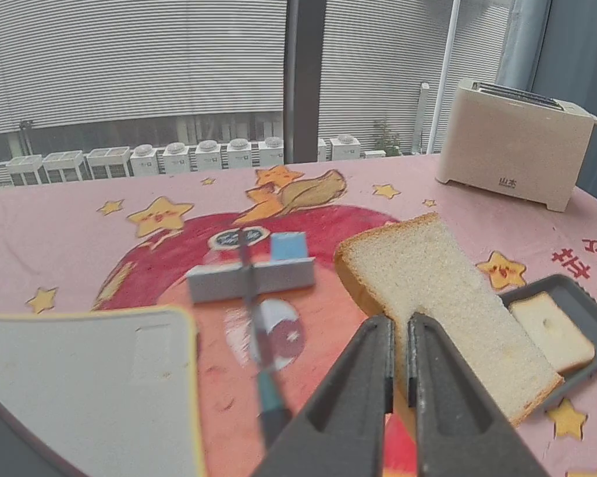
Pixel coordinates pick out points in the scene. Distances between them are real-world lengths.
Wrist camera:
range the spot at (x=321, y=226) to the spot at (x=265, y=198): 99 mm
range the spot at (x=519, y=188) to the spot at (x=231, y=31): 736 mm
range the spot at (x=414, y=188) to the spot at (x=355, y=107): 450 mm
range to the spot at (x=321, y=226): 381 mm
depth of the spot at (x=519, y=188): 381 mm
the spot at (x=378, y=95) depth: 772 mm
